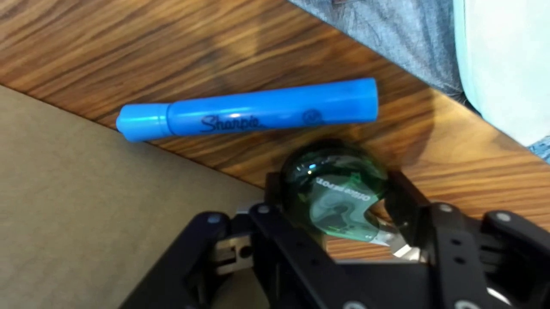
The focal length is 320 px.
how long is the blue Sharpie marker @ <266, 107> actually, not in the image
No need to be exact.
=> Maybe 0.12m.
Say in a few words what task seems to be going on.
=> Gripping a shiny green object
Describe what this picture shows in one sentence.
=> A black gripper is at a shiny dark green object on a wood-grain surface, with a blue Sharpie marker nearby, a tan flat surface at the lower left and blue denim-like fabric at the upper right.
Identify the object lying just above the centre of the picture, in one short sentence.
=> It is a blue Sharpie marker.
